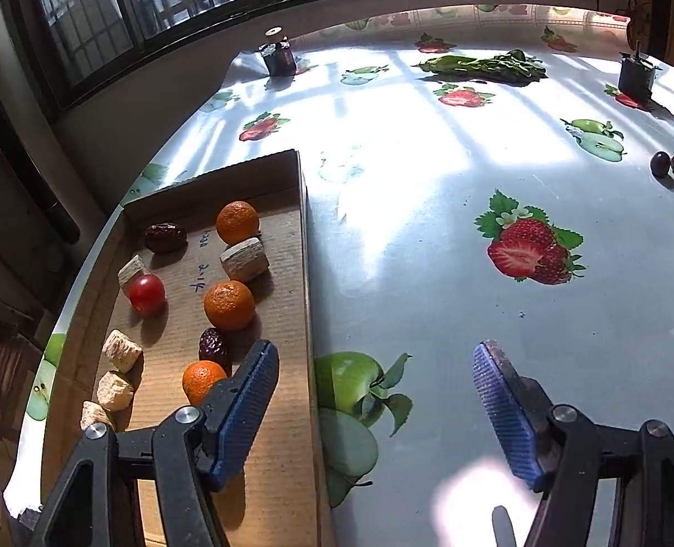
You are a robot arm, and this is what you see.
Please tell me whether the surface at x=277, y=127 or the surface at x=630, y=410 is farther from the camera.

the surface at x=277, y=127

Depth to the small dark jar @ x=279, y=54, please. (Unit: meters)

0.546 m

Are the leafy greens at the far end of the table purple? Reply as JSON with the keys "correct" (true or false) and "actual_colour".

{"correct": false, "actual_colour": "green"}

Quick one: the red tomato @ x=147, y=294 or the surface at x=335, y=191, which is farther out from the camera?

the surface at x=335, y=191

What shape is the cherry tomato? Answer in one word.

Round

How far away does the cardboard tray @ x=278, y=269 sit from the point where this was shot? (Unit: meters)

0.247 m

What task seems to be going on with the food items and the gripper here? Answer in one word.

Sorting

